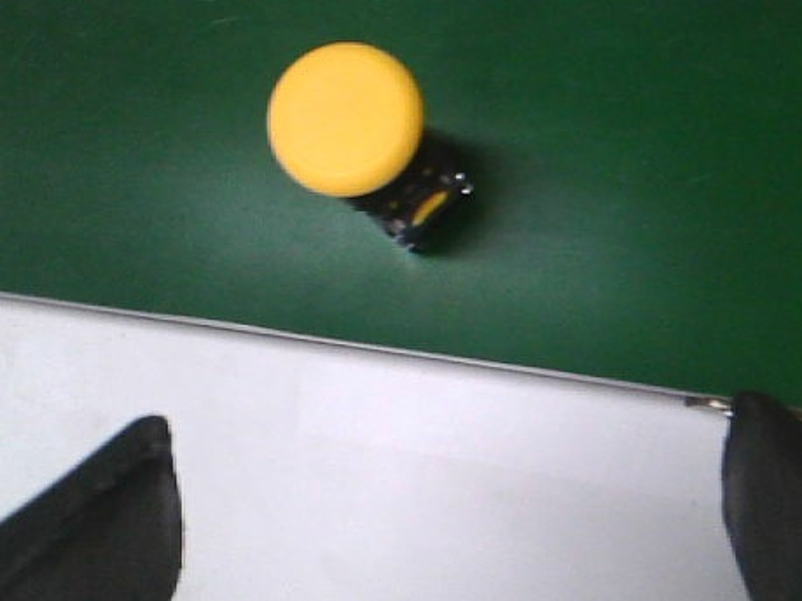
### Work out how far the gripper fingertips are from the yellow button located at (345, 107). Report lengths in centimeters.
10.4

